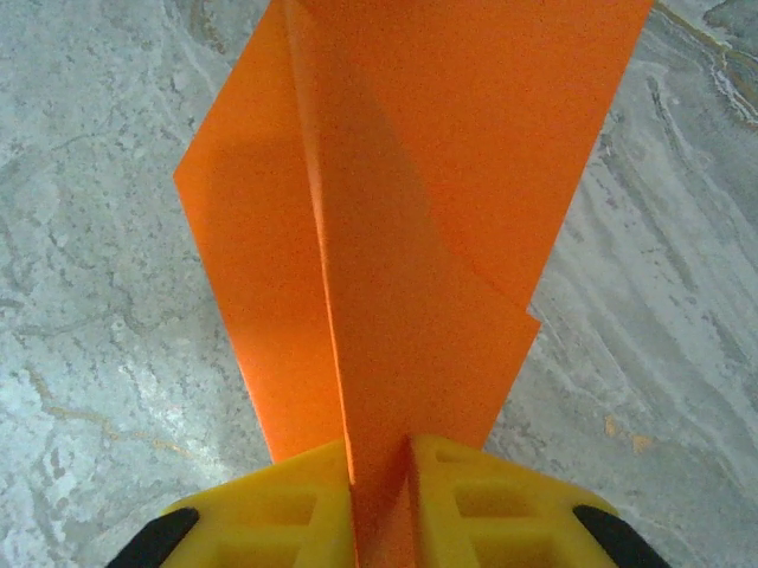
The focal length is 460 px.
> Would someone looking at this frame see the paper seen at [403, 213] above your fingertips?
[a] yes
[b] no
[a]
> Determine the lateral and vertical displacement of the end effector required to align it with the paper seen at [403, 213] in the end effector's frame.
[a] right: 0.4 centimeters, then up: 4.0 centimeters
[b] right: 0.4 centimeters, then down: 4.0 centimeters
[a]
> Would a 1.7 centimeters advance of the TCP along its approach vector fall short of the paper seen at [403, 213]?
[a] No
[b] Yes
[b]
